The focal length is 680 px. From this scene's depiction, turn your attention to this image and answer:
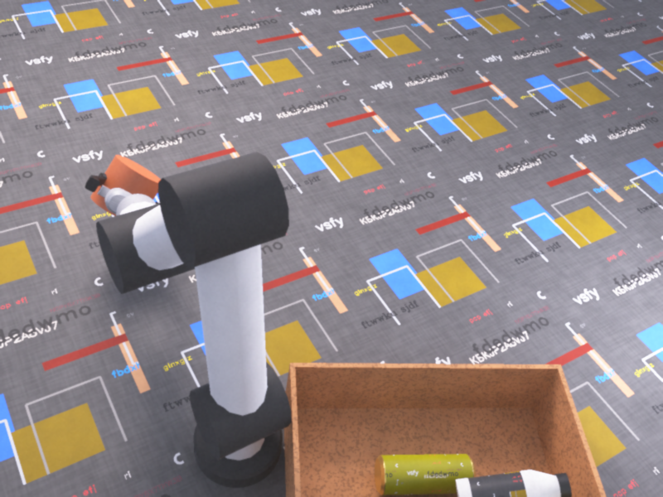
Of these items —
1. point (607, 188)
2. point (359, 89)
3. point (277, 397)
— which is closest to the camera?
point (277, 397)

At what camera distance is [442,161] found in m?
1.477

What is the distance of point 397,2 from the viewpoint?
1922 millimetres

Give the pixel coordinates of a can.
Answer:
(421, 473)

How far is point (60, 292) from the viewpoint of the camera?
1122 millimetres

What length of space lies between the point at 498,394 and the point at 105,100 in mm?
1009

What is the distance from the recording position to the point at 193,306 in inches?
44.82

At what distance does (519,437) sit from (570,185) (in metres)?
0.650

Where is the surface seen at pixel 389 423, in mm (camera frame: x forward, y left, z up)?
(1037, -89, -266)

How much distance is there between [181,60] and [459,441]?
3.528 feet

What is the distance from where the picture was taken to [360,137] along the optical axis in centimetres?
149.7

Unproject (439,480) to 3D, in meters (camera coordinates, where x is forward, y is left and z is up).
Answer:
(0.937, -0.148, -0.319)

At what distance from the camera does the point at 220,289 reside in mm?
723

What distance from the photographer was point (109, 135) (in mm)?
1394

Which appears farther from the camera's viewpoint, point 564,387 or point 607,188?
point 607,188

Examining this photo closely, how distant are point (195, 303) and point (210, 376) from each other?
326mm

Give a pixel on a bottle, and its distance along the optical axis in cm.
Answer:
[515,485], 84.2 cm

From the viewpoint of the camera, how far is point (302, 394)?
39.52 inches

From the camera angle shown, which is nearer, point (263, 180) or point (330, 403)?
point (263, 180)
